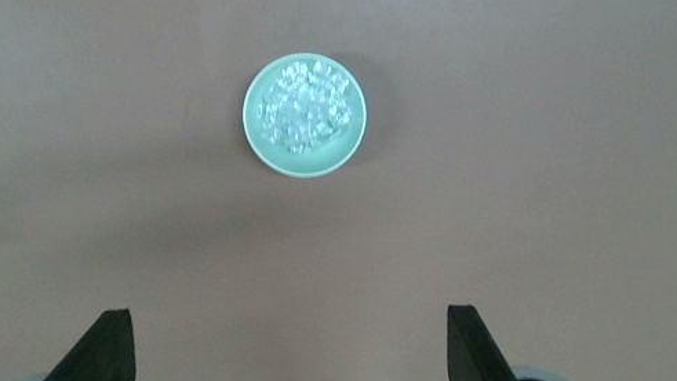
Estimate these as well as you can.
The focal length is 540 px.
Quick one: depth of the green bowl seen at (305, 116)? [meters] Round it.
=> 0.60m
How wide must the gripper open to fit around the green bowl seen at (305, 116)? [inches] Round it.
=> 5in
